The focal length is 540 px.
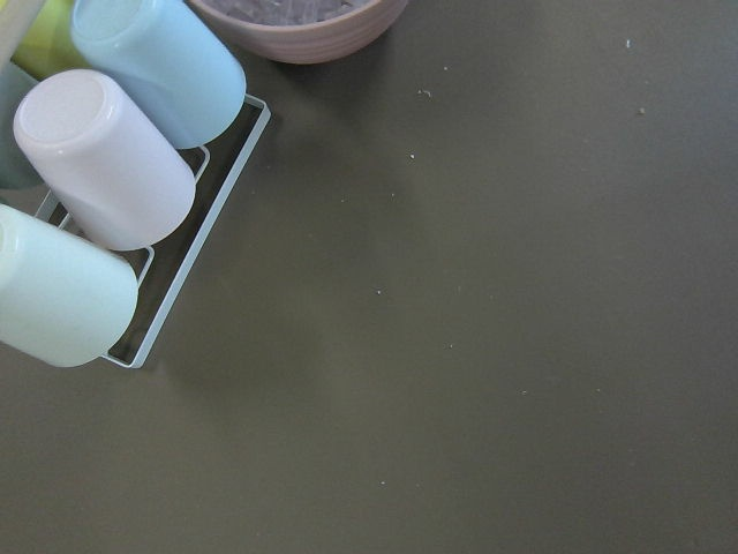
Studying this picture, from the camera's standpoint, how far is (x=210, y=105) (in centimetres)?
32.6

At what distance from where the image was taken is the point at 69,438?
1.289 ft

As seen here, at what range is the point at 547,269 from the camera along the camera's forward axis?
39.3 cm

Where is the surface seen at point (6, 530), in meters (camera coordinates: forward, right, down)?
(0.382, -0.261, 0.180)

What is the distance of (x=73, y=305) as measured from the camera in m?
0.285

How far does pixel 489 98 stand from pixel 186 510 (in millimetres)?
381

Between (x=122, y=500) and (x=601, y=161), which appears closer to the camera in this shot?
(x=122, y=500)

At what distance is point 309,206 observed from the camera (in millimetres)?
416

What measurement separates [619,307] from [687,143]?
0.457ft

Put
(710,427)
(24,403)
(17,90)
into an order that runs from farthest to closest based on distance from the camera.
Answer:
(24,403), (710,427), (17,90)

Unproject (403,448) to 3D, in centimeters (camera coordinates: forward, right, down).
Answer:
(37.5, 2.3, 11.8)

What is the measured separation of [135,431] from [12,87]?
0.239m

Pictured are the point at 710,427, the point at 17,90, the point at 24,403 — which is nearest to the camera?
the point at 17,90

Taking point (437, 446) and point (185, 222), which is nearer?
point (437, 446)

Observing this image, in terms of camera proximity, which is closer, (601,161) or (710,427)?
(710,427)

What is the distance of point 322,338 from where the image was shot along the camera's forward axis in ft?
1.295

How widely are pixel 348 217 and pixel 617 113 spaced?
8.75 inches

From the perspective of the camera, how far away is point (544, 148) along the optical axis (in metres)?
0.412

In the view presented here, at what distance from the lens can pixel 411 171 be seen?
1.365 feet

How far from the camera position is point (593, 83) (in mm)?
420

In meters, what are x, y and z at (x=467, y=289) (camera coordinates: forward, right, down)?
(0.395, 0.072, 0.007)

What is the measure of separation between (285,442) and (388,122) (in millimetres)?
255

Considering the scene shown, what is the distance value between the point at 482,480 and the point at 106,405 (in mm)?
277
